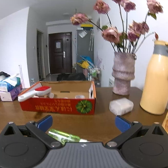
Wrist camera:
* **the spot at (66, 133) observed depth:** 22.5 centimetres
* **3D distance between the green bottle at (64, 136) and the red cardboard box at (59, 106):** 14.9 centimetres
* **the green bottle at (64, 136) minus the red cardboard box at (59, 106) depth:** -13.3 centimetres
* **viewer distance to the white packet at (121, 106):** 33.9 centimetres
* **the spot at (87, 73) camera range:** 239.2 centimetres
